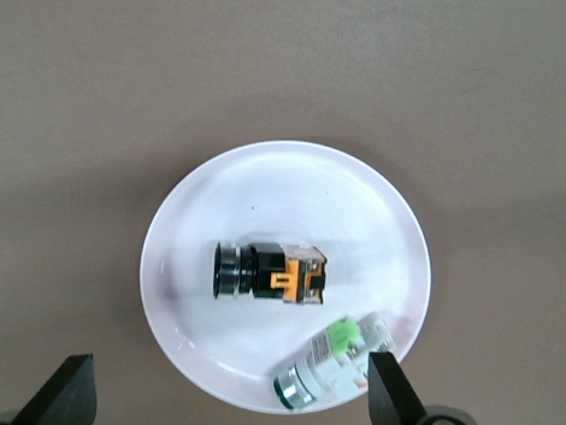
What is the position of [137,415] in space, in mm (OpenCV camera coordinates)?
(-107, 150, 344)

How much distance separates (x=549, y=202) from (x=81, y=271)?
31.4 cm

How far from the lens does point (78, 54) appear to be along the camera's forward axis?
282 mm

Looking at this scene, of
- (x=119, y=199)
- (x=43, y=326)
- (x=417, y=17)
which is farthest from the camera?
(x=43, y=326)

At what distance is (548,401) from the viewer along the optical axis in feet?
1.116

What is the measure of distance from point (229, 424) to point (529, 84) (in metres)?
0.307

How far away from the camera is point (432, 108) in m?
0.291

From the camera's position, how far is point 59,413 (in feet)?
0.406

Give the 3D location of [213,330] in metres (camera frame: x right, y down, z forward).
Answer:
(-0.048, 0.081, 0.324)

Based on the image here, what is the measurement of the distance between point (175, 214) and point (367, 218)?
0.408ft

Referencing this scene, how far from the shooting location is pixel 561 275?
31.7 cm

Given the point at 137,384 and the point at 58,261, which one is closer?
the point at 58,261

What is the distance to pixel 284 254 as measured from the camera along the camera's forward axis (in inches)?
11.09

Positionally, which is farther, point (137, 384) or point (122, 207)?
point (137, 384)

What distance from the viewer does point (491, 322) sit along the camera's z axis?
0.325 m

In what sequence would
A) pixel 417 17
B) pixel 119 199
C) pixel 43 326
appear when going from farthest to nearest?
pixel 43 326, pixel 119 199, pixel 417 17

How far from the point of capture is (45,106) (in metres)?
0.290

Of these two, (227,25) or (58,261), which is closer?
(227,25)

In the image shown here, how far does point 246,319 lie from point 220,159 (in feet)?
0.373

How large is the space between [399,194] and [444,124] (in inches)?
2.13

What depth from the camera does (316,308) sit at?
32.1 centimetres

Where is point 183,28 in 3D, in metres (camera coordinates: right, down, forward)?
(-0.061, -0.113, 0.279)

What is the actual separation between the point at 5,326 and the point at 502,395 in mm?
357
